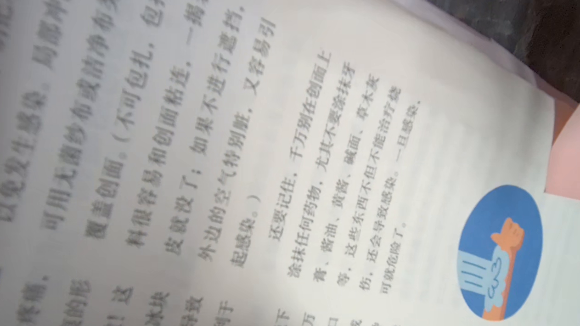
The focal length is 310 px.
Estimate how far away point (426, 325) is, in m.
0.112
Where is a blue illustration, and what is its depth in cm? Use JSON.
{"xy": [499, 244], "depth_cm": 12.3}
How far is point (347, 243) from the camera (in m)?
0.097
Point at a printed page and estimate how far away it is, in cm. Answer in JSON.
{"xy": [218, 175], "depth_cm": 8.1}
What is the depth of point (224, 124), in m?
0.080
